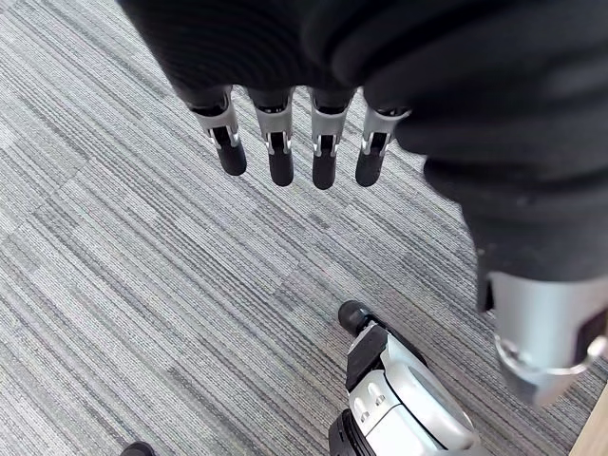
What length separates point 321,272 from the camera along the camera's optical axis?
55.5 cm

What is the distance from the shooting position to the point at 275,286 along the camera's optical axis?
547 millimetres

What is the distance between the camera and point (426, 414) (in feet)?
0.714

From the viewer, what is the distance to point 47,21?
0.674 m

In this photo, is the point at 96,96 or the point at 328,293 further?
the point at 96,96

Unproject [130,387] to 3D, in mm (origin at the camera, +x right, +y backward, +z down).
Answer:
(-320, -503, 265)

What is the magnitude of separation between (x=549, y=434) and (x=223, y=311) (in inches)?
24.36

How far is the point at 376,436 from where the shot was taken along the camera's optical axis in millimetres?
218

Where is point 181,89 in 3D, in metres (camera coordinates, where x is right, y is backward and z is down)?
(-0.034, -0.075, -0.038)

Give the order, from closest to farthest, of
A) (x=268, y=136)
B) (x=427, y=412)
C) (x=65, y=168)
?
(x=268, y=136)
(x=427, y=412)
(x=65, y=168)

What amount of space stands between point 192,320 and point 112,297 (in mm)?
155

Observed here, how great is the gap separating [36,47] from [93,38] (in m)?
0.136

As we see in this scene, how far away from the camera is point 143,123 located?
0.613m

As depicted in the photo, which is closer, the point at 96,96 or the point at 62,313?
the point at 62,313

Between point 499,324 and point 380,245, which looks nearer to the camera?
point 499,324

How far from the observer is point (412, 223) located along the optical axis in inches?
22.84

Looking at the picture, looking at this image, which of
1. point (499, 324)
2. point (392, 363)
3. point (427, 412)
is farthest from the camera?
point (392, 363)

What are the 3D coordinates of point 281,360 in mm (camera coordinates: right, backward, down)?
(-57, -519, 225)

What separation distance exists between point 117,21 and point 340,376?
926 millimetres

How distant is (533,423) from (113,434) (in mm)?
727

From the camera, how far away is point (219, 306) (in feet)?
1.759

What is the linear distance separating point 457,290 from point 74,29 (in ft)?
3.374

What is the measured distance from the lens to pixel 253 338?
20.68 inches
